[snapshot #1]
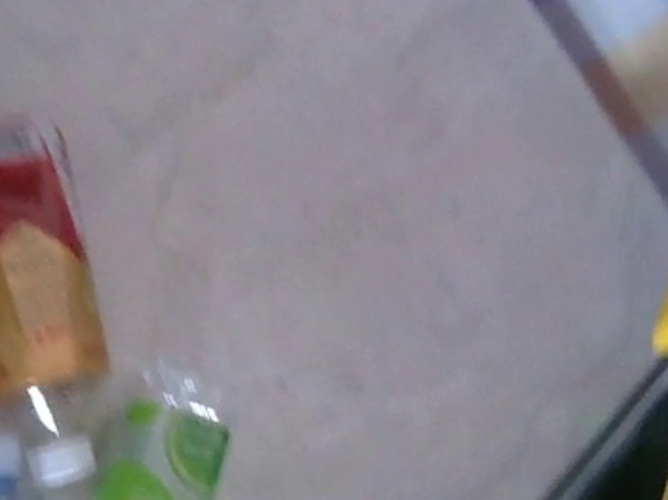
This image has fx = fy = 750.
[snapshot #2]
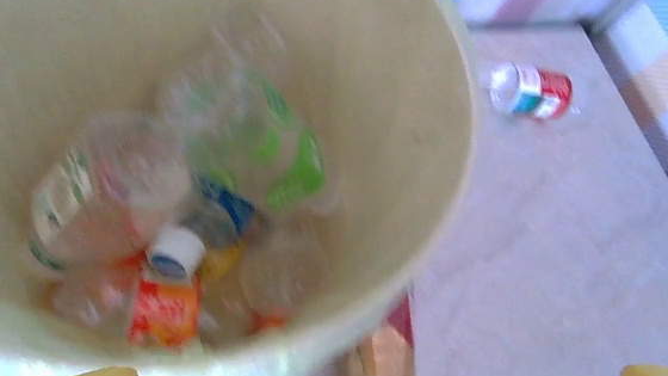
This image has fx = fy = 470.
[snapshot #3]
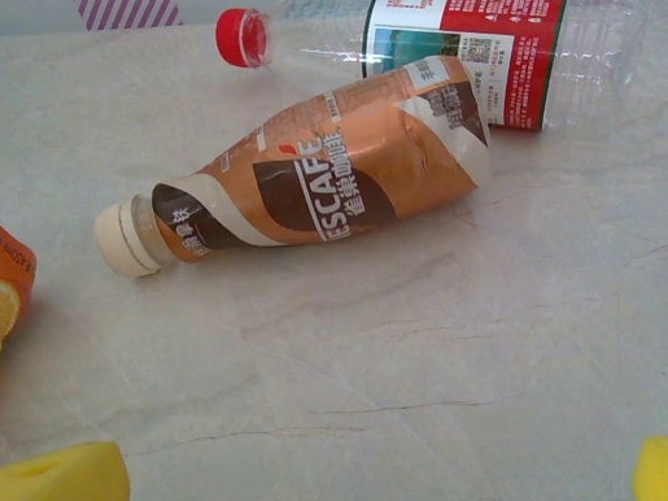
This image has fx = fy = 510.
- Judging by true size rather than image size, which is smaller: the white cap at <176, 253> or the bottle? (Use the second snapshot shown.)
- the white cap
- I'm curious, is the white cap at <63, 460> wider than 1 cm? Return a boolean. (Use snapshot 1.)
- true
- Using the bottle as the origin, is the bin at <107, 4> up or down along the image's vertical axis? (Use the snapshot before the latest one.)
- up
